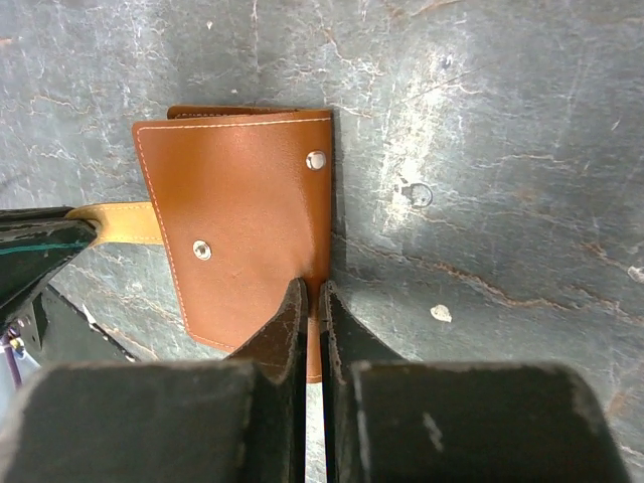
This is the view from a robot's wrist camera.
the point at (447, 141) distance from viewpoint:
11.5 centimetres.
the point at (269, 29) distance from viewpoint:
13.6 centimetres.
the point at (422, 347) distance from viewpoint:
14.2 centimetres.
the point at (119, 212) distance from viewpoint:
17.6 centimetres.
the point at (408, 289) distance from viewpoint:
13.7 centimetres.
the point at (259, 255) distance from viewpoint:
15.4 centimetres.
